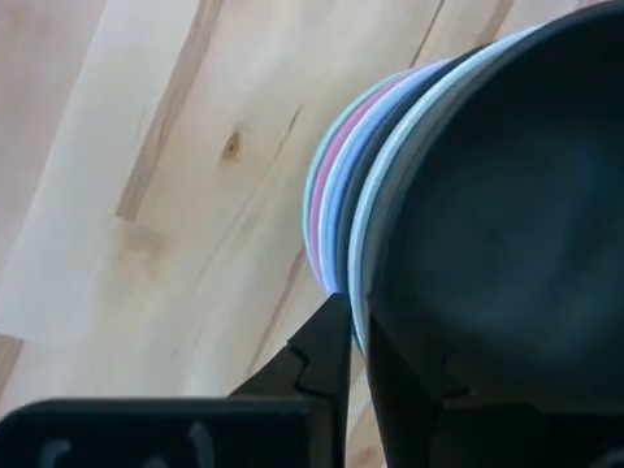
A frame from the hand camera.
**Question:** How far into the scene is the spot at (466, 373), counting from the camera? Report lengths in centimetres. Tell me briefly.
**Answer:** Measured from the camera, the spot at (466, 373) is 6.4 cm away.

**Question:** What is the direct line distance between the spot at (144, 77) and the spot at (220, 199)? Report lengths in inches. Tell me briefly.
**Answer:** The spot at (144, 77) and the spot at (220, 199) sit about 3.3 in from each other.

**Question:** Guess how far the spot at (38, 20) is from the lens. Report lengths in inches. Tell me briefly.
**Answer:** From the lens, the spot at (38, 20) is about 9.1 in away.

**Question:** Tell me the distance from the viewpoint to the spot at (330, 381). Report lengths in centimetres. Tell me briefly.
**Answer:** From the viewpoint of this photo, the spot at (330, 381) is 6.2 cm away.

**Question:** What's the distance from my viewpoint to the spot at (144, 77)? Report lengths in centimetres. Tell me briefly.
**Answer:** The spot at (144, 77) appears at a camera distance of 24.7 cm.

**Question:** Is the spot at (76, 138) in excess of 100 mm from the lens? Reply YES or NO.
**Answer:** YES.

